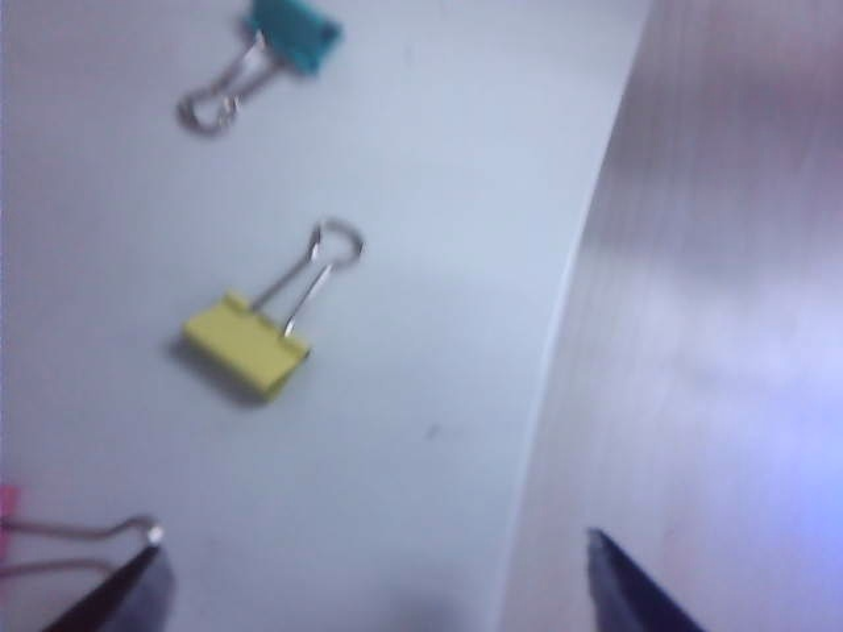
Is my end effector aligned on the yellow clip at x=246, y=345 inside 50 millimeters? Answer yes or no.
yes
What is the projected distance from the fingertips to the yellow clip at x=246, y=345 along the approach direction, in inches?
2.1
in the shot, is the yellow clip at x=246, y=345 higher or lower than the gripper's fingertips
higher
